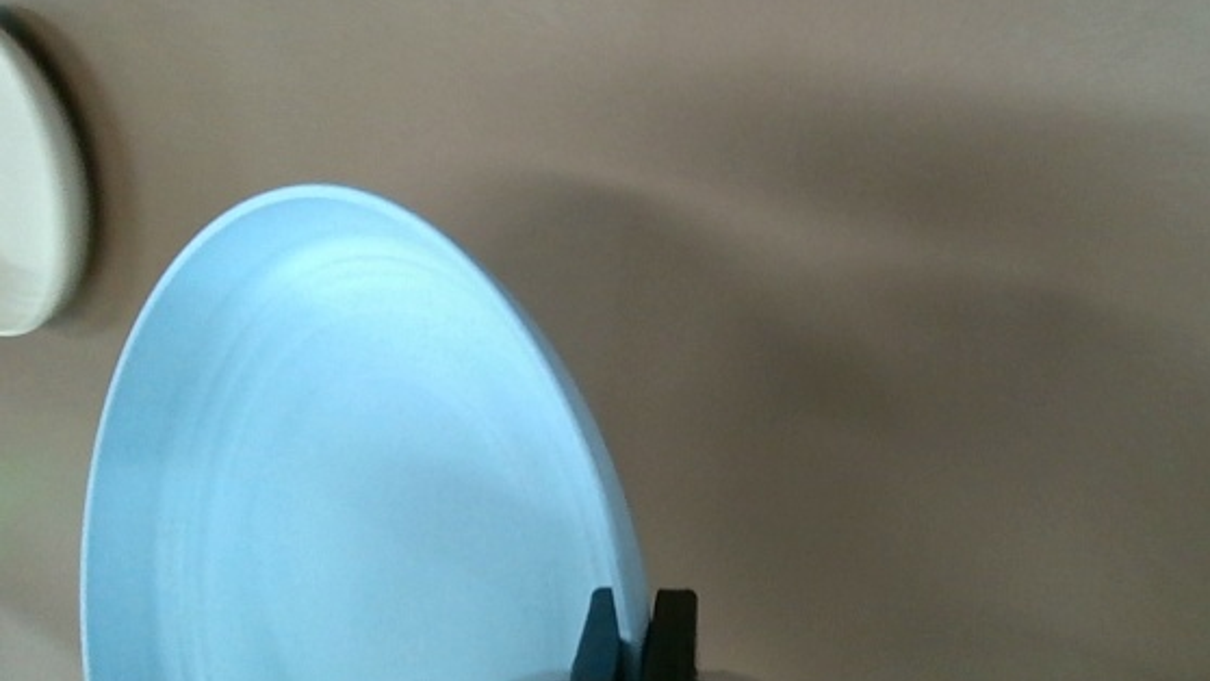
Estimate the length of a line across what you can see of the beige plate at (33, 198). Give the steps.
Physical size ~ 13.8 cm
Opposite edges: (44, 76), (44, 322)
Size in the image = 322 - 76 = 246 px
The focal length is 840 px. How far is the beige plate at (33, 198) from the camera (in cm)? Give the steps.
Distance = focal length * physical size / size in the image = 840 * 13.8 / 246 = 47.1 cm
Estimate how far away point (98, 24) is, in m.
0.44
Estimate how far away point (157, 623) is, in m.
0.23
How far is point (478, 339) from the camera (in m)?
0.20
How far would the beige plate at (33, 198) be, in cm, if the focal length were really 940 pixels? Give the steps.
Distance = focal length * physical size / size in the image = 940 * 13.8 / 246 = 52.7 cm
